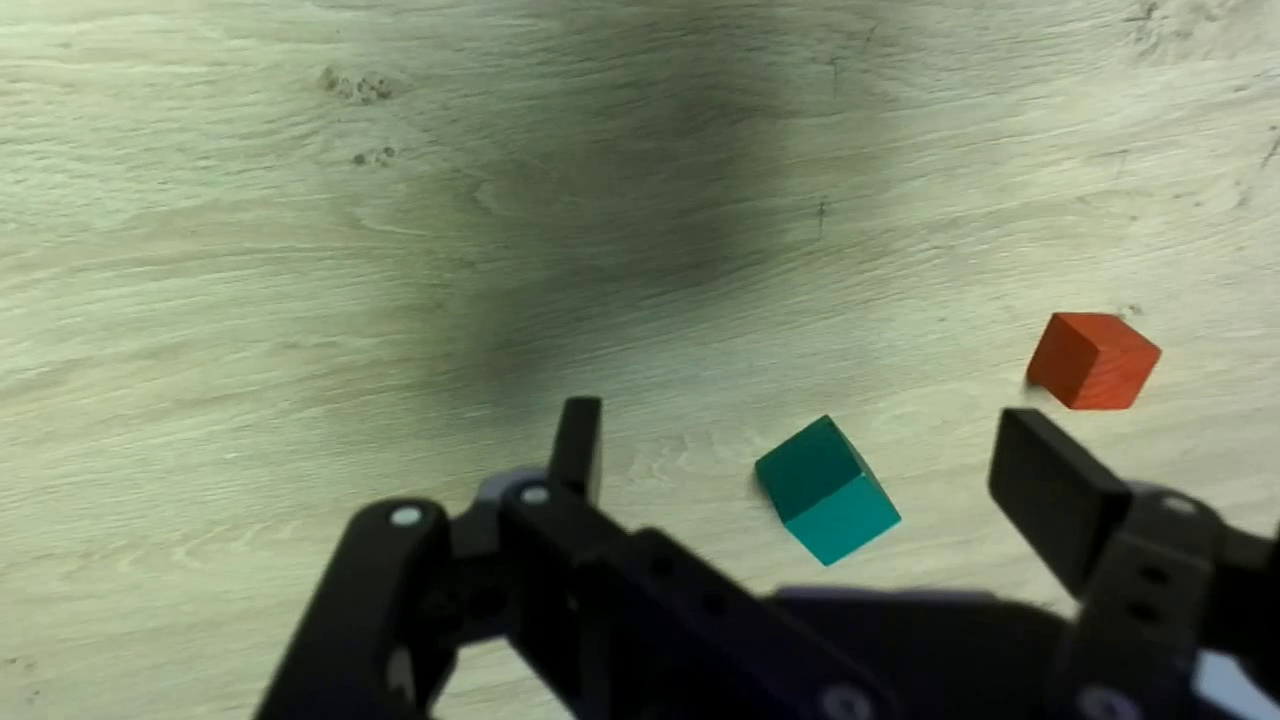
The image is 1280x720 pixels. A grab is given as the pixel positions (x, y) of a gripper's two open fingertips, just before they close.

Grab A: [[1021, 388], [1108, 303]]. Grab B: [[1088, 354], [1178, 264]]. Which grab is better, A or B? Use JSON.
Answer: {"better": "A", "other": "finger_hits_object"}

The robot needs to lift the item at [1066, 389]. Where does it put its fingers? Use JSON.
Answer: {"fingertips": [[1049, 409], [1109, 287]]}

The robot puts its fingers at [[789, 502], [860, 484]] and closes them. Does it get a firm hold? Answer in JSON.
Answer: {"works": false, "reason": "too_narrow"}

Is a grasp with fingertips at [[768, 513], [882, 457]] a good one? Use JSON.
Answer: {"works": true}

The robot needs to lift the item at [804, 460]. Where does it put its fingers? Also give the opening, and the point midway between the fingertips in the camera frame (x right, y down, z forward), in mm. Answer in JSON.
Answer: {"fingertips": [[769, 517], [879, 449]], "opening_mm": 72, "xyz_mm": [101, 68, 412]}

